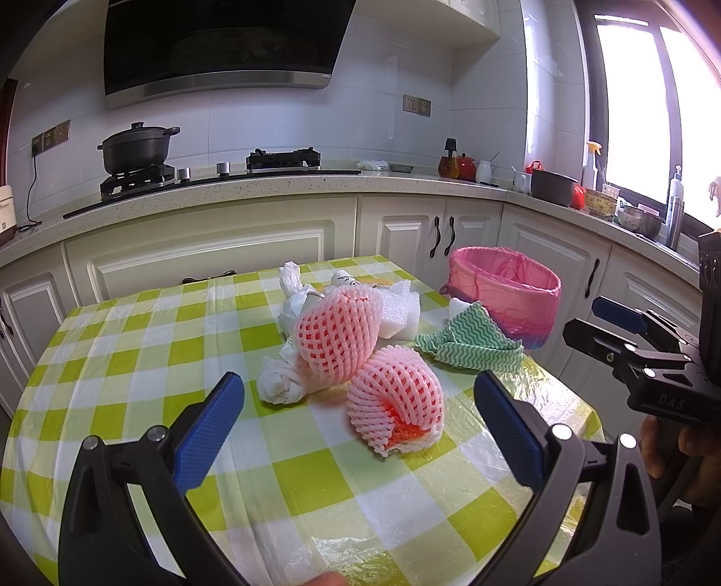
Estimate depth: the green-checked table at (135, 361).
30 centimeters.
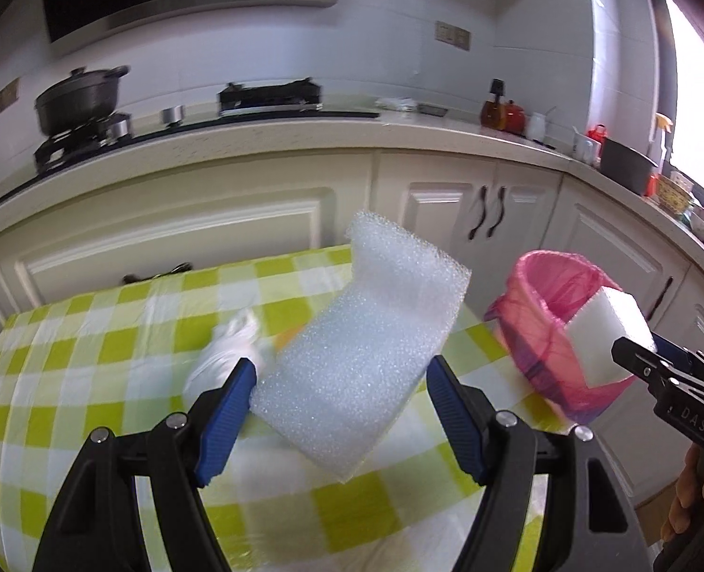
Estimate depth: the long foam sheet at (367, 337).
12 centimeters.
